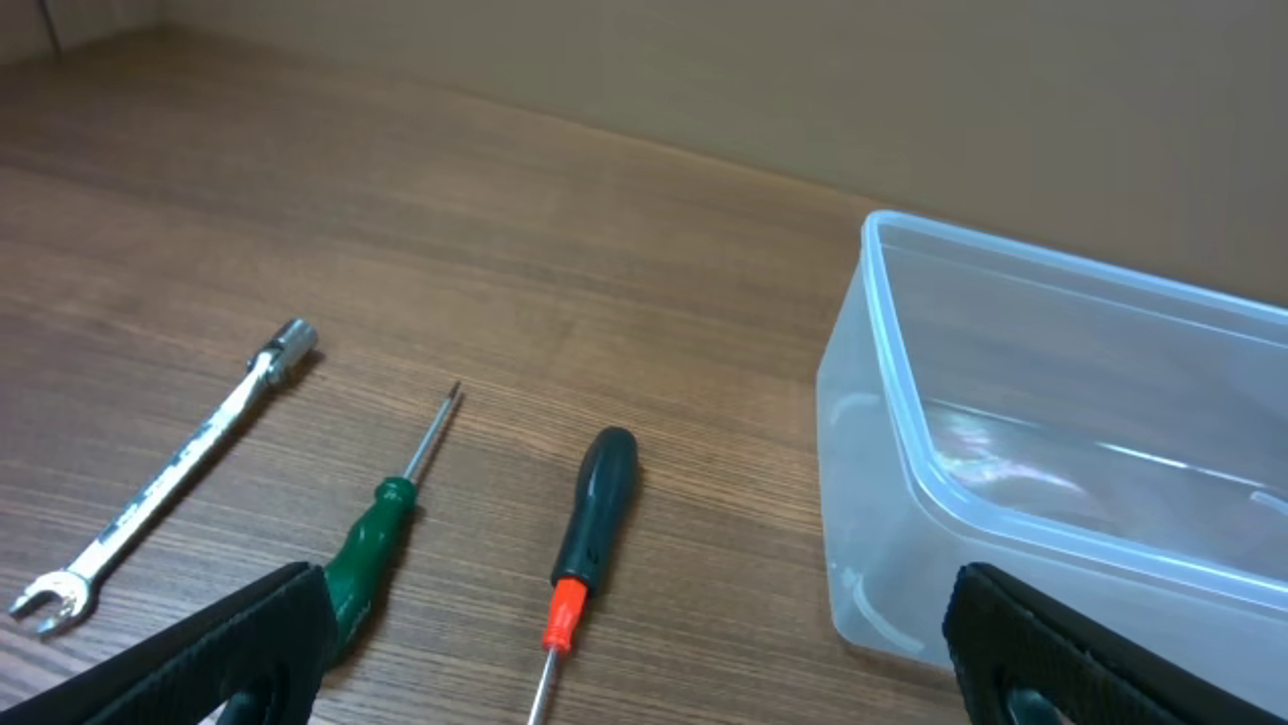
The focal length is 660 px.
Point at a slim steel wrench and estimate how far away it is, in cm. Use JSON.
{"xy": [69, 585], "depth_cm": 20.5}
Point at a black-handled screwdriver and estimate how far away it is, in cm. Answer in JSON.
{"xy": [610, 464], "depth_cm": 27.0}
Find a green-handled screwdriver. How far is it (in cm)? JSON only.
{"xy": [359, 564], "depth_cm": 22.1}
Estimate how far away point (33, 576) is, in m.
0.209
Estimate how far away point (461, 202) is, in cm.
43.9
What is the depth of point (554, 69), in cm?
56.4
